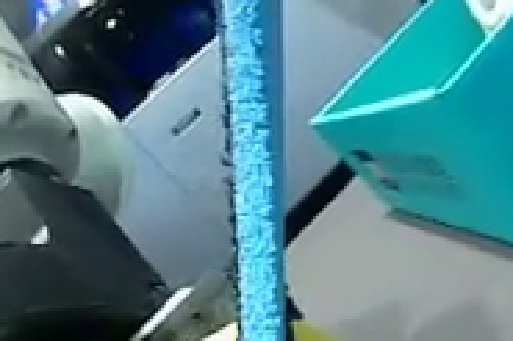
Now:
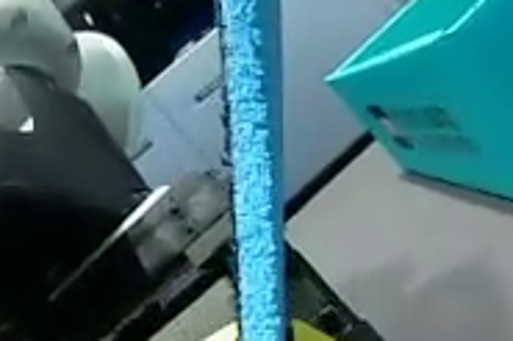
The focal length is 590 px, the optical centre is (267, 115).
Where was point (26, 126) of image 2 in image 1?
[40, 236]
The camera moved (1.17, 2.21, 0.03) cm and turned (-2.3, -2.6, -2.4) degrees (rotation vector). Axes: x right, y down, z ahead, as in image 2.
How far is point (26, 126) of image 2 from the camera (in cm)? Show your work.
Same point in image 1: (40, 236)
Lens distortion: too large to triangulate
Estimated depth: about 16.6 cm
